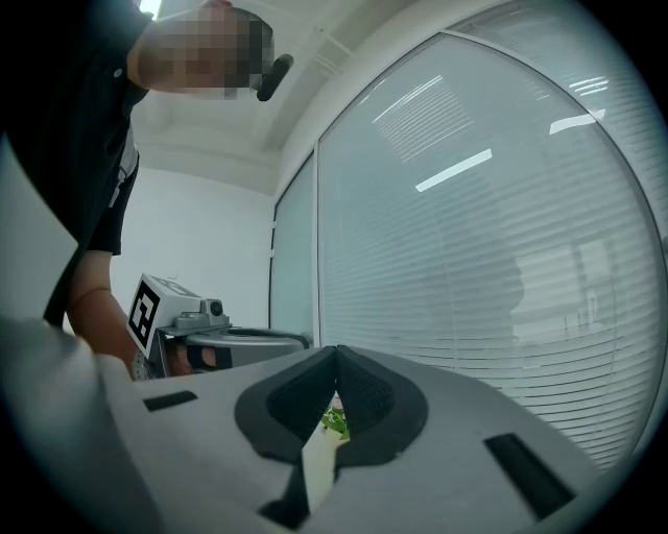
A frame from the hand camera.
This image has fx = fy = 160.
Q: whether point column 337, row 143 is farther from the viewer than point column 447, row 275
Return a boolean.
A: True
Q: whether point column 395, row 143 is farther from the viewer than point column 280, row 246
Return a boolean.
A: False
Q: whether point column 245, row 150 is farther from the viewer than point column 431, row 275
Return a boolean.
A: True
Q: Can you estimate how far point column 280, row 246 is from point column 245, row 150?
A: They're about 1702 millimetres apart.
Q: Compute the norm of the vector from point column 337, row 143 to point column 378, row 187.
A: Around 532 millimetres.
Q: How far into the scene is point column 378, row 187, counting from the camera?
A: 526 millimetres.
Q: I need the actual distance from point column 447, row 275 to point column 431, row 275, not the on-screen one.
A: Close to 40 millimetres.
